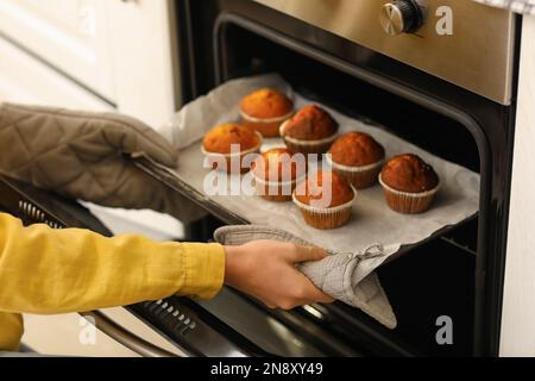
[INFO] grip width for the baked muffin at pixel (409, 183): 0.07 m.
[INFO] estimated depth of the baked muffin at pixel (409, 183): 1.82 m.
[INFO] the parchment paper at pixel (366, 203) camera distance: 1.89 m.
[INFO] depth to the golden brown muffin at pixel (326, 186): 1.83 m.
